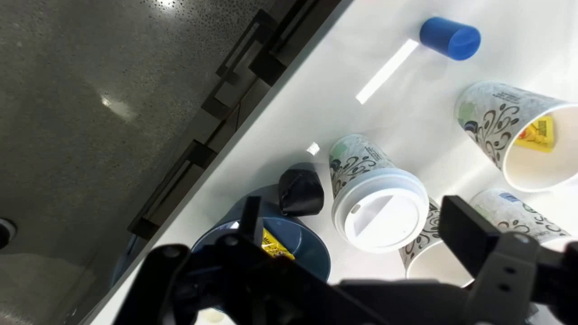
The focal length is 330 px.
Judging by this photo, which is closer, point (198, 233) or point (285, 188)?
point (285, 188)

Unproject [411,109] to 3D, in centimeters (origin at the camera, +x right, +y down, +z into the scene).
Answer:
(13.8, -6.3, 38.1)

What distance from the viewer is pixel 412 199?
287 mm

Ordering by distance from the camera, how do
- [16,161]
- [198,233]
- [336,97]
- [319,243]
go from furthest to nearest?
[16,161]
[198,233]
[319,243]
[336,97]

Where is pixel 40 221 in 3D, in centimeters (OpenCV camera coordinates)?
(-113.2, 25.8, 150.2)

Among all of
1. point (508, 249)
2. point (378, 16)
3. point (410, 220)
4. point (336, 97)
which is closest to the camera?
point (508, 249)

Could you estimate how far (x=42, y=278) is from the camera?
1689 mm

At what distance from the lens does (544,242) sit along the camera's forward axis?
0.348 metres

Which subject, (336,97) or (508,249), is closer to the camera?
(508,249)

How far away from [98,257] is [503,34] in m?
1.852

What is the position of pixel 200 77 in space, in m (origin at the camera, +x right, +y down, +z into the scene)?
(-0.334, -0.322, 1.222)

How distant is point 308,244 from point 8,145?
4.691 ft

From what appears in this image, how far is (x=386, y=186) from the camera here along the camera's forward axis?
0.281m

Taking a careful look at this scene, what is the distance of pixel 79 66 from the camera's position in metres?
1.171

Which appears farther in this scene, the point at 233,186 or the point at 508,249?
the point at 233,186

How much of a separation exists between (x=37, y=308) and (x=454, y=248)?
2.318m

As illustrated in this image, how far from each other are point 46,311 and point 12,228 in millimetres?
615

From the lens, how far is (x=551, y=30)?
345 mm

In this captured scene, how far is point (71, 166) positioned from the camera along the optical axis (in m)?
1.373

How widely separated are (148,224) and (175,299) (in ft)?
1.705

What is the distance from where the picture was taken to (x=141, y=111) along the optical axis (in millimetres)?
1271

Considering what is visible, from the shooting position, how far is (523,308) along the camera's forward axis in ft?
0.252

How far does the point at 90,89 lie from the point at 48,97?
0.525ft
